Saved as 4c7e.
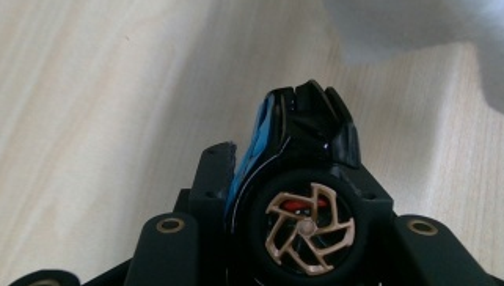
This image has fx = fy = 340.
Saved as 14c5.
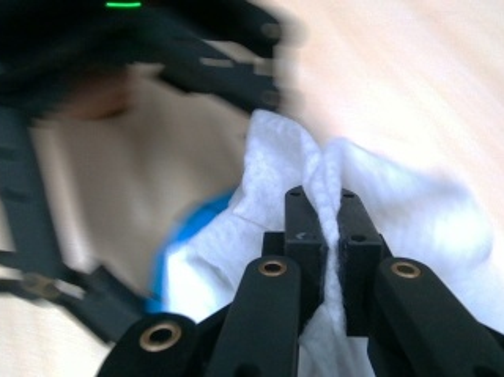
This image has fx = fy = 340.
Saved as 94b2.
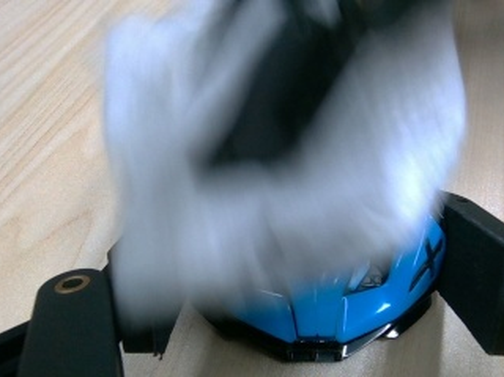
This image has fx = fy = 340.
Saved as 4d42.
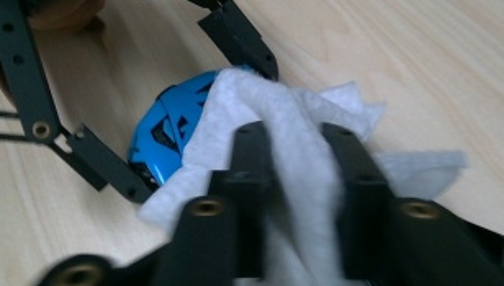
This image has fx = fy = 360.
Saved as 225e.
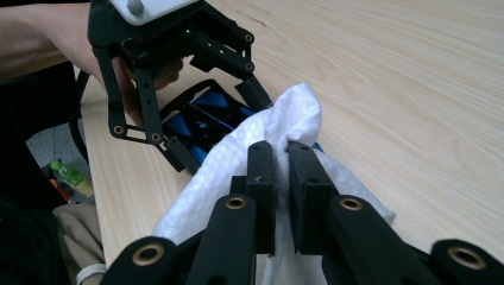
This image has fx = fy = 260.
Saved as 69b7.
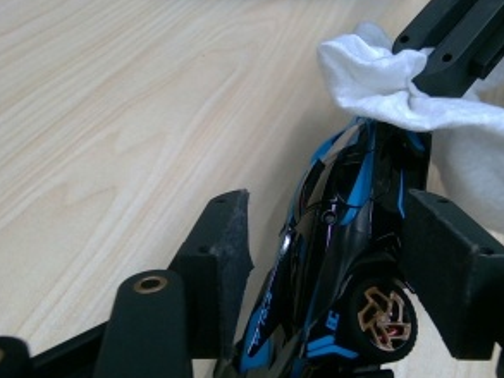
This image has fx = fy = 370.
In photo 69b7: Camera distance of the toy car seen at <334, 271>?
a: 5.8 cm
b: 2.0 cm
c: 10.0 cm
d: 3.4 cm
c: 10.0 cm

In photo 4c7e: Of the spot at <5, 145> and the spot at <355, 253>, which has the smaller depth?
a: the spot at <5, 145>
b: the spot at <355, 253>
b: the spot at <355, 253>

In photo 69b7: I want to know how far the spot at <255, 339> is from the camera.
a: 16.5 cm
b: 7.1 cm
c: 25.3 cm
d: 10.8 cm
d: 10.8 cm

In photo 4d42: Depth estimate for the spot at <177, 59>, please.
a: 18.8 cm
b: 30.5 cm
a: 18.8 cm

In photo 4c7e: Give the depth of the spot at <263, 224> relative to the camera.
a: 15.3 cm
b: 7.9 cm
b: 7.9 cm

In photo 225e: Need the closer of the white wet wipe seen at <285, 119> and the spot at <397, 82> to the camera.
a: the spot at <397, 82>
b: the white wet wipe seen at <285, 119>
b: the white wet wipe seen at <285, 119>

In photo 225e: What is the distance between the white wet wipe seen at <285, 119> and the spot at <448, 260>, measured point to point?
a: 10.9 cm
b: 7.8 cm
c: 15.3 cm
b: 7.8 cm

